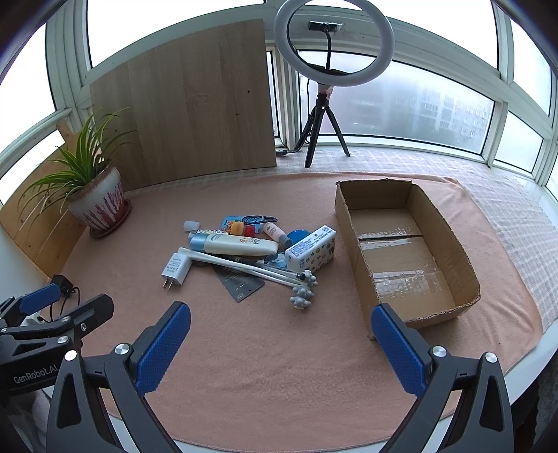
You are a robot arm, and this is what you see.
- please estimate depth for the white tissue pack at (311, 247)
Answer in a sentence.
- The white tissue pack at (311, 247) is at a depth of 0.28 m.
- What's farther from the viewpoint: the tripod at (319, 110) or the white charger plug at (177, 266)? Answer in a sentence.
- Comparing the white charger plug at (177, 266) and the tripod at (319, 110), the more distant object is the tripod.
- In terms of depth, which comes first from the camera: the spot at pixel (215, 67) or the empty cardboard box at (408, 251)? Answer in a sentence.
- Comparing the spot at pixel (215, 67) and the empty cardboard box at (408, 251), the smaller distance from the camera belongs to the empty cardboard box at (408, 251).
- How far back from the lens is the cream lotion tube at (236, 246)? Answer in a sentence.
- The cream lotion tube at (236, 246) sits 0.33 m from the camera.
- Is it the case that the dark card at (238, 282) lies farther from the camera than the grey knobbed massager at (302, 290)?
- yes
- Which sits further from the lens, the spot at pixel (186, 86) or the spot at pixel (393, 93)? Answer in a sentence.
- In this photo, of the spot at pixel (393, 93) and the spot at pixel (186, 86), the more distant one is the spot at pixel (393, 93).
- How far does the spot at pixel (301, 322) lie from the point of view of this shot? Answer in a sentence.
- In camera coordinates, the spot at pixel (301, 322) has a depth of 0.27 m.
